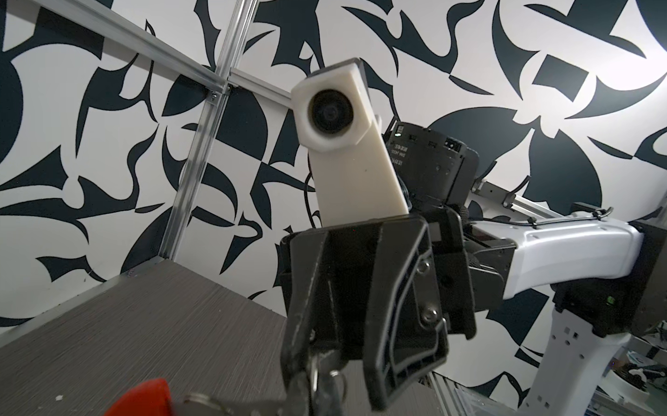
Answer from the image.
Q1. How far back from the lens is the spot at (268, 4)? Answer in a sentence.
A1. Its depth is about 69.9 cm.

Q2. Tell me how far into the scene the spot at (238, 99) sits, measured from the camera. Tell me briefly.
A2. 73.1 cm.

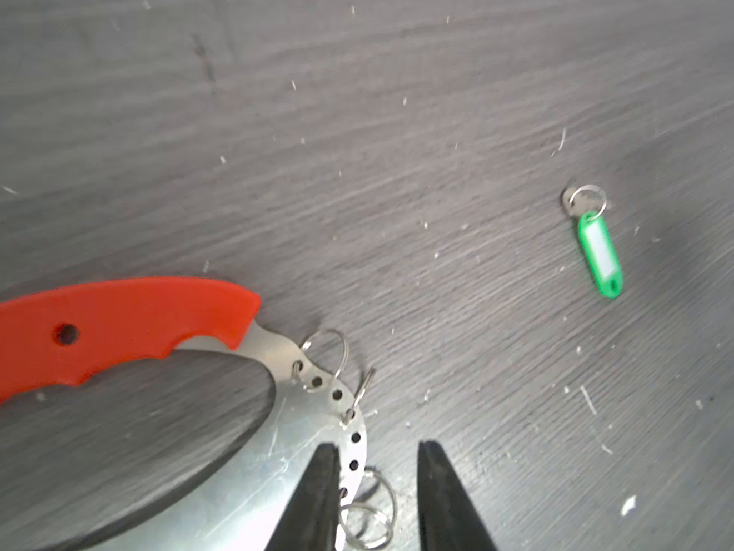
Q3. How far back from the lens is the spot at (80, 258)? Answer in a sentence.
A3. Its depth is about 12.6 cm.

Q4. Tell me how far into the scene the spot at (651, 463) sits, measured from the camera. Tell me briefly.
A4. 21.2 cm.

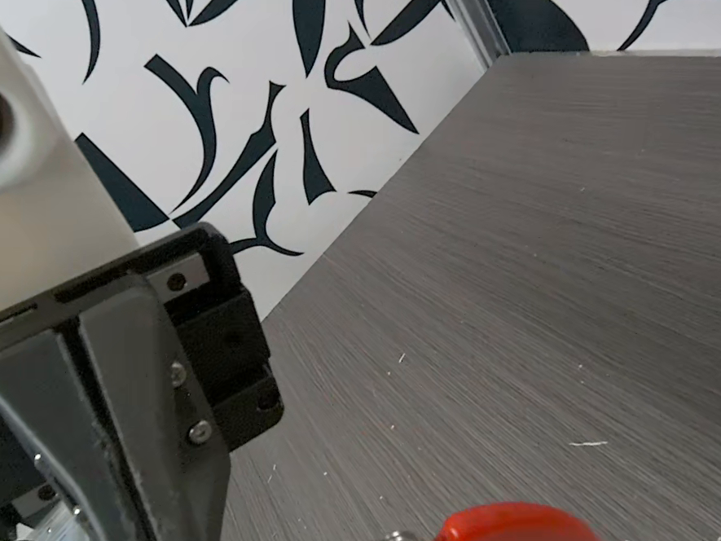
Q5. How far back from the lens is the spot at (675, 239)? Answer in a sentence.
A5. Its depth is about 41.5 cm.

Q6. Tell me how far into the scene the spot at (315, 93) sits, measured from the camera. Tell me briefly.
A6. 70.7 cm.

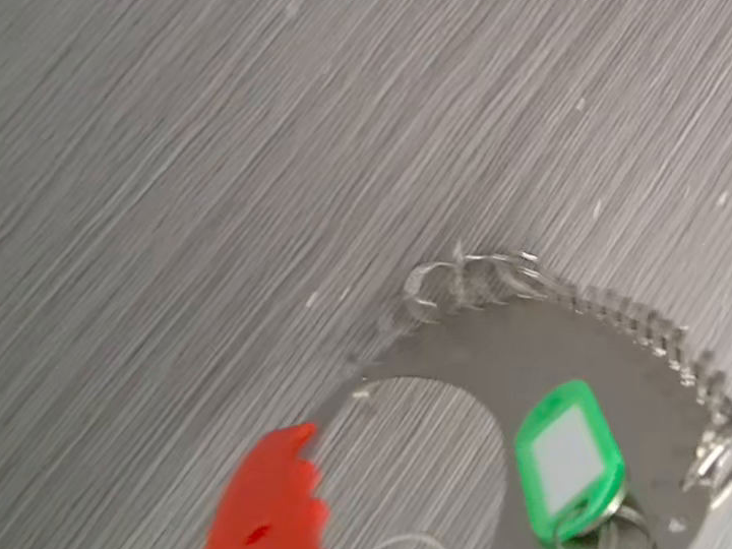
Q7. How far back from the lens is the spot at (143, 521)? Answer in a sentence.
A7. Its depth is about 28.8 cm.

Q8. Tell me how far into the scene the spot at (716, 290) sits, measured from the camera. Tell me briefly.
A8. 24.9 cm.

